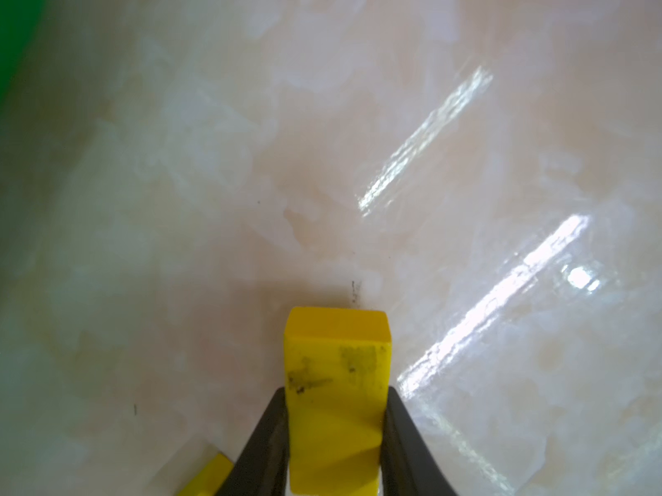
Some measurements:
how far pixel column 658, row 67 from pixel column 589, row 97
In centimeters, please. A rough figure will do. 2 centimeters.
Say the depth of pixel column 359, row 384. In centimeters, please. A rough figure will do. 8 centimeters.
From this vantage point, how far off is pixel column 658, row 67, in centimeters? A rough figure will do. 8 centimeters.
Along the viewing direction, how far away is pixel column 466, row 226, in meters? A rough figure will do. 0.10 meters.
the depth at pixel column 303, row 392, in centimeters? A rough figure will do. 8 centimeters.
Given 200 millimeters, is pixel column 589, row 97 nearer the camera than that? Yes.
